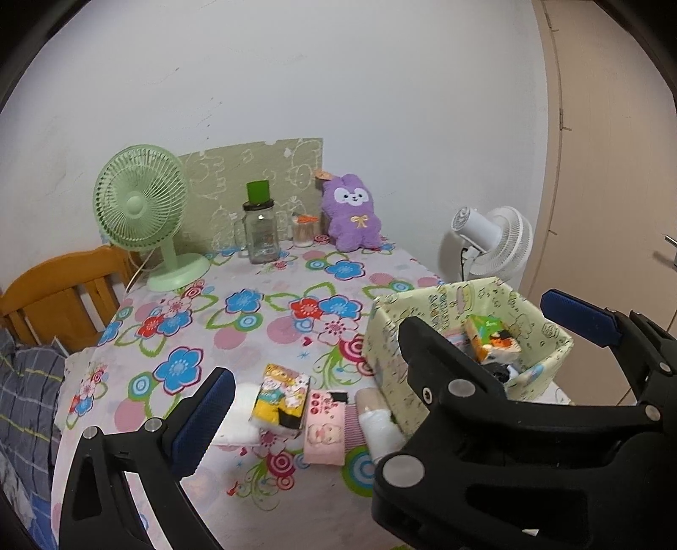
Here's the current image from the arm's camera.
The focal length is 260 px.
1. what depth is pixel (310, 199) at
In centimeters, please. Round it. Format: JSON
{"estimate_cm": 69}
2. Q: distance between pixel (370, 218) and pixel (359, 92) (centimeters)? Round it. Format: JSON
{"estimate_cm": 38}
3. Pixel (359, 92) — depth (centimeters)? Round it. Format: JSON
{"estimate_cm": 56}
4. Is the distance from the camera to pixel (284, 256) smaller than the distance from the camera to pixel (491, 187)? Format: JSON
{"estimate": true}
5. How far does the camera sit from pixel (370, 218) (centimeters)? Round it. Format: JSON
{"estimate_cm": 63}
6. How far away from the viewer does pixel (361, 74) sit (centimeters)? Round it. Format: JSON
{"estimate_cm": 53}
